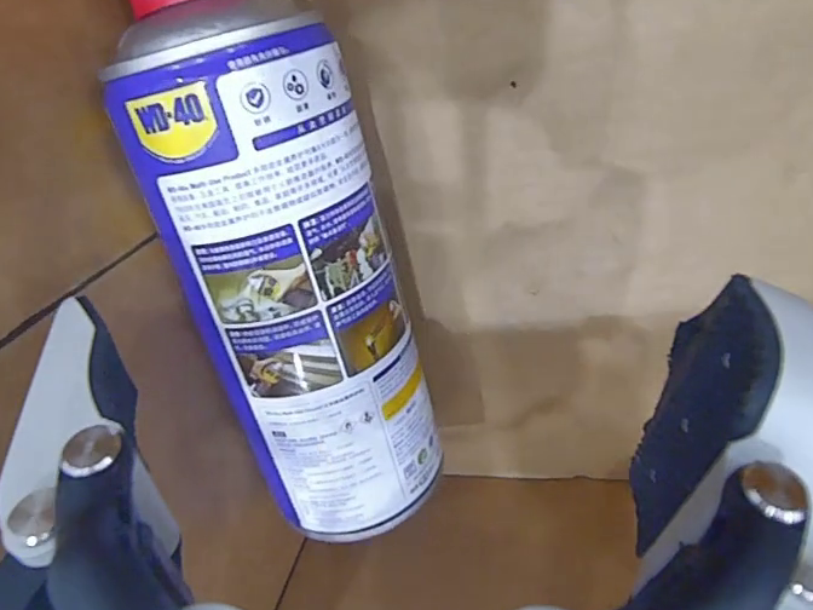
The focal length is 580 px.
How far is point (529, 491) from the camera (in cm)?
24.0
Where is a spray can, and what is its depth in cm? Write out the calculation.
Position in the image: (278, 259)
Endpoints: (166, 246), (368, 162)
Span in the image = sqrt((368 - 166)^2 + (246 - 162)^2) = 219 px
Physical span ≈ 5.9 cm
Depth = focal length * physical span / span in the image = 580 * 5.9 / 219 = 15.6 cm
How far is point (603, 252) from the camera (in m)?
0.192
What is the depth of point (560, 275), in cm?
19.9
